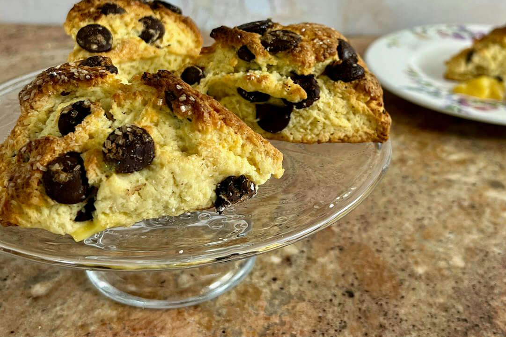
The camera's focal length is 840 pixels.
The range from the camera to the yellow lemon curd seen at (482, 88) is 628mm.
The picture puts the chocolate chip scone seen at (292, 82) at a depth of 434mm.
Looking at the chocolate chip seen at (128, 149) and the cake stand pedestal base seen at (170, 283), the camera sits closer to the chocolate chip.
